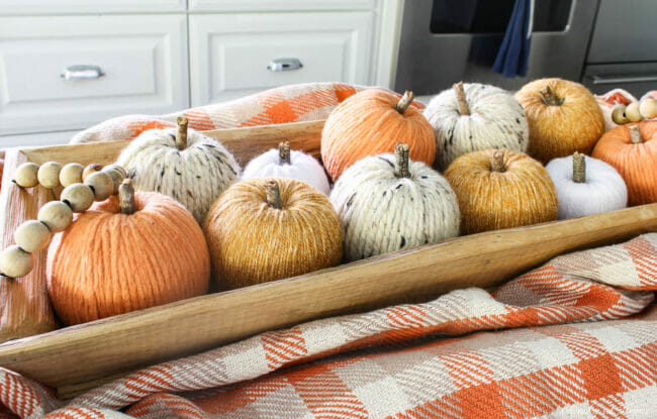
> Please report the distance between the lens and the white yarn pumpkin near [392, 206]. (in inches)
It's 29.8 inches away.
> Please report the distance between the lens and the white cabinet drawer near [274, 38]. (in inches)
It's 68.4 inches away.
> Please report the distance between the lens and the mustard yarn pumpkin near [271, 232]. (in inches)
It's 28.0 inches away.
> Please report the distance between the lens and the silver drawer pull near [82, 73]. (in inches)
It's 61.4 inches away.
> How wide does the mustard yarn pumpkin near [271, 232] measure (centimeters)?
I'd put it at 9.0 centimeters.
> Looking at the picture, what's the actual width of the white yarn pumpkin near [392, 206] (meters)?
It's about 0.100 meters across.
